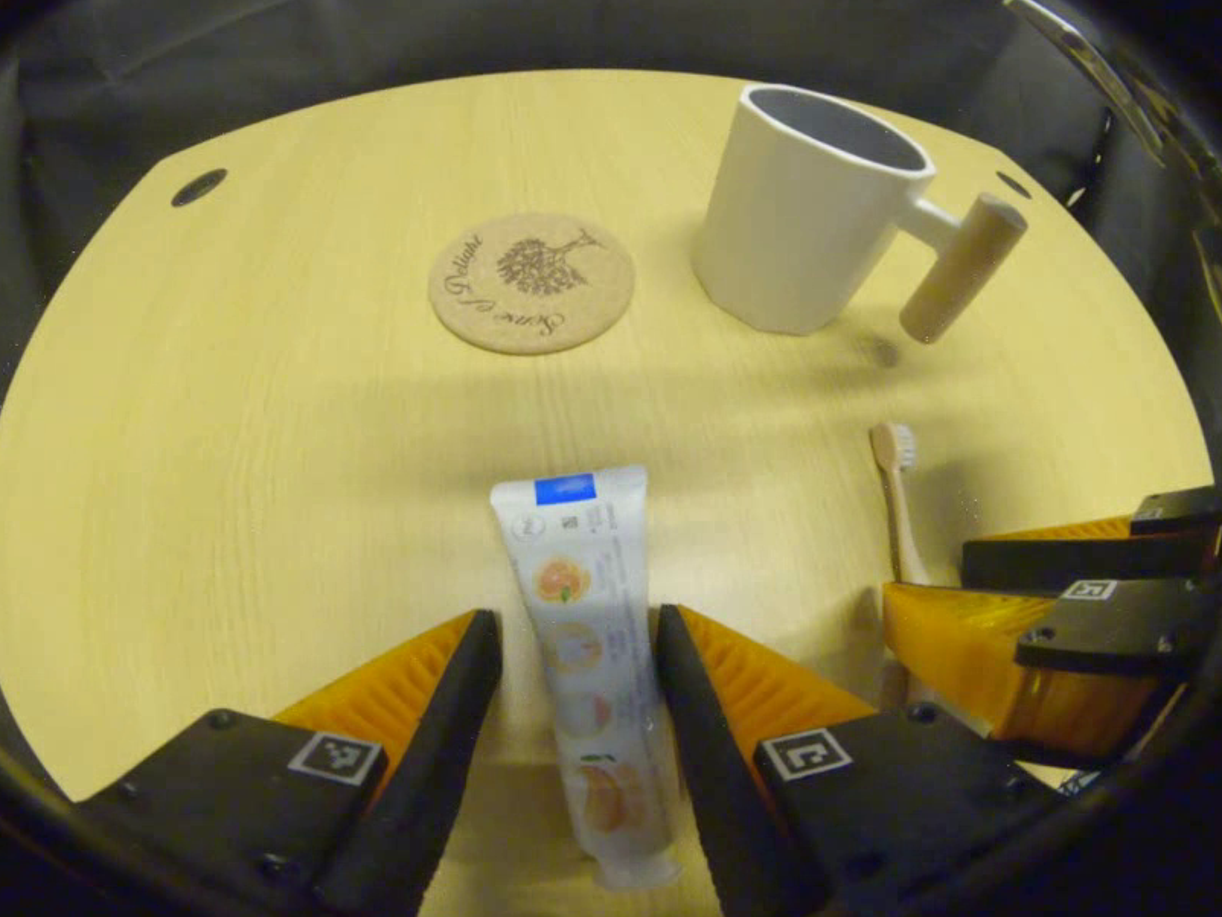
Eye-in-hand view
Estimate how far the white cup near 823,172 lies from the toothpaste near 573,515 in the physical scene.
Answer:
Around 0.142 m
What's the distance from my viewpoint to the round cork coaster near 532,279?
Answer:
Around 0.198 m
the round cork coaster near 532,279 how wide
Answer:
Around 0.089 m
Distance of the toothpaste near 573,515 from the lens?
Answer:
Around 0.141 m
